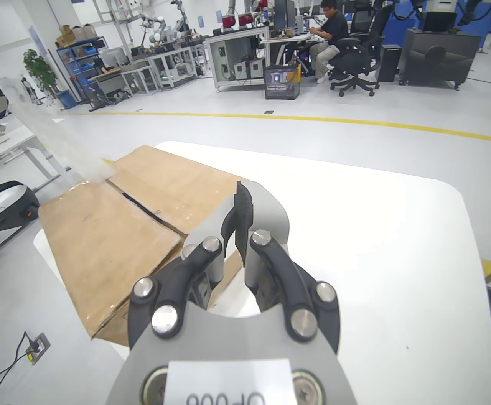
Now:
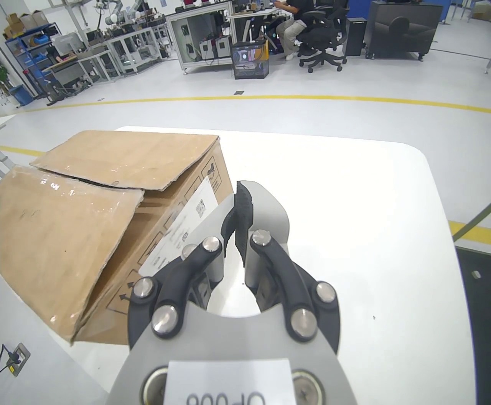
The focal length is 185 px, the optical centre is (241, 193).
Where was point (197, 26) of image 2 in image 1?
[233, 48]
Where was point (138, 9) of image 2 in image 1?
[179, 29]
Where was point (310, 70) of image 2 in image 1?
[341, 94]
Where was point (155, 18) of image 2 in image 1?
[194, 38]
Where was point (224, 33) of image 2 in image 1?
[258, 55]
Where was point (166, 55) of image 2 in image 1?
[201, 73]
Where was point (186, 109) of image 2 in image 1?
[217, 125]
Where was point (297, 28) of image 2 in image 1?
[329, 53]
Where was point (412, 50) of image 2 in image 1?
[448, 79]
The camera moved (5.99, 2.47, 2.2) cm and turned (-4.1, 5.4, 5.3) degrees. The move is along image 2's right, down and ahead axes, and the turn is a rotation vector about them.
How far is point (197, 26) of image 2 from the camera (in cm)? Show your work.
In image 1: (233, 48)
Lens distortion: too large to triangulate
Estimated depth ≈ 277.4 cm
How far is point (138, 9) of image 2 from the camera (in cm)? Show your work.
In image 1: (179, 29)
Lens distortion: too large to triangulate
Estimated depth ≈ 381.4 cm
